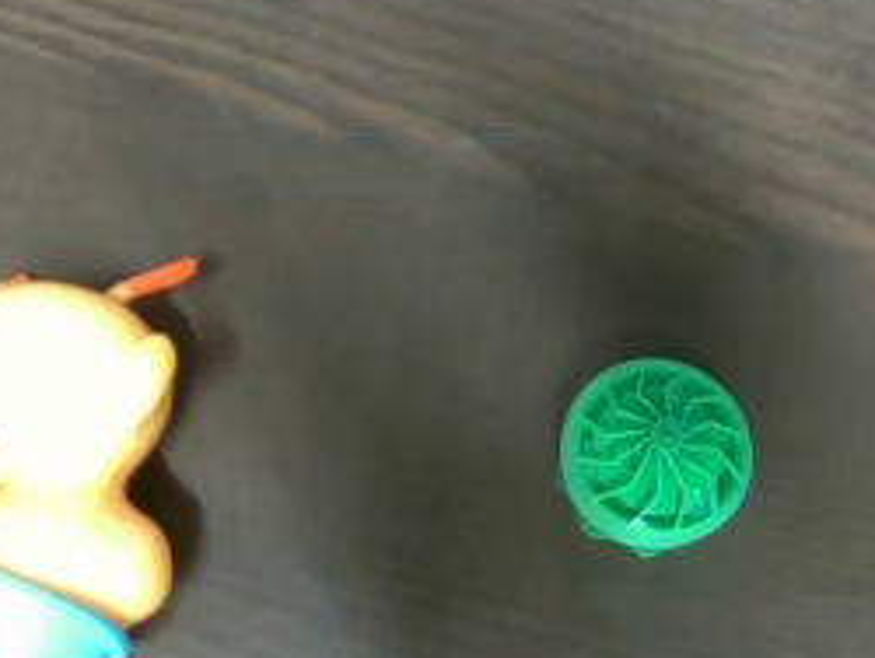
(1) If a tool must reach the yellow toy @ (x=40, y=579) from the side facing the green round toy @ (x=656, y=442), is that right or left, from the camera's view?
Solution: Right.
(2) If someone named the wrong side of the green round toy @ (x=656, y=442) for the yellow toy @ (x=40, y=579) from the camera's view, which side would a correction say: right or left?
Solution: Left.
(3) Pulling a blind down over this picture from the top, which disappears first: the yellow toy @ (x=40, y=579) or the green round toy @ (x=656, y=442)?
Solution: The green round toy.
